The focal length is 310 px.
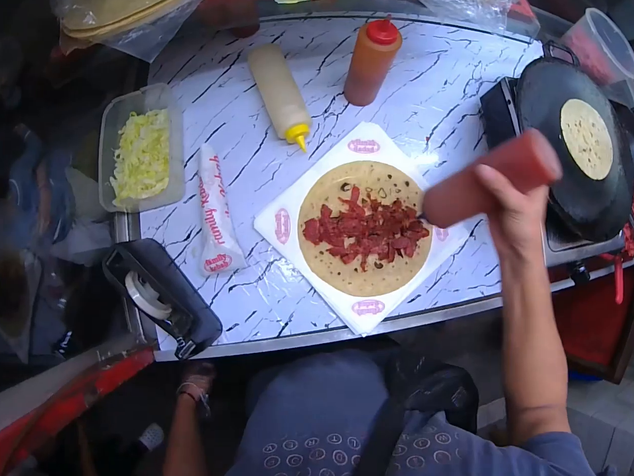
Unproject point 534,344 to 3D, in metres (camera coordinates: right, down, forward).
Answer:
(0.261, 0.128, 0.295)

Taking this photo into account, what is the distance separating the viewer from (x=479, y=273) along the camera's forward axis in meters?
0.509

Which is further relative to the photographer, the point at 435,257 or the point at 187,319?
the point at 435,257

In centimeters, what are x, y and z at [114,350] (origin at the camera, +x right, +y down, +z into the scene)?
(-31.6, 16.1, 38.1)

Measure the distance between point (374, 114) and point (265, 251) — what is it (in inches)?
11.85

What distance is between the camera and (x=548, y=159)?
0.779 feet

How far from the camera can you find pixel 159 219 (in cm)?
48.9

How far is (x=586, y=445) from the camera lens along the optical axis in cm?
91.5

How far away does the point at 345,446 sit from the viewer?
254mm

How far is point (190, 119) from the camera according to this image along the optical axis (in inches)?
19.80

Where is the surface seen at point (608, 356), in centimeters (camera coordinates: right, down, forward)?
(91.3, 36.3, 60.6)

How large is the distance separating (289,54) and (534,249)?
0.514 meters

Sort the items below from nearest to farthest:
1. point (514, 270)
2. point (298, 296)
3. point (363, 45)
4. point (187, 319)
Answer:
point (514, 270) < point (363, 45) < point (187, 319) < point (298, 296)

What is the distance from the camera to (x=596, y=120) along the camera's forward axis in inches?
15.19

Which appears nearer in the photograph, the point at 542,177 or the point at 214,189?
the point at 542,177

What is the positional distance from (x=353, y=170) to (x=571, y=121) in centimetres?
40.4

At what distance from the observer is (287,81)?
46.2 centimetres

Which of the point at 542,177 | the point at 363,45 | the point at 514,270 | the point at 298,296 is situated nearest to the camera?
the point at 542,177

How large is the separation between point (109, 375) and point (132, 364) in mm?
64

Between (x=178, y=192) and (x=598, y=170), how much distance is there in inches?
29.28

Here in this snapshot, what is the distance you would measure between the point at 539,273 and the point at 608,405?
168.5 cm

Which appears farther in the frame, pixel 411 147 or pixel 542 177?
pixel 411 147

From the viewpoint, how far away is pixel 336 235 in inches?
19.28
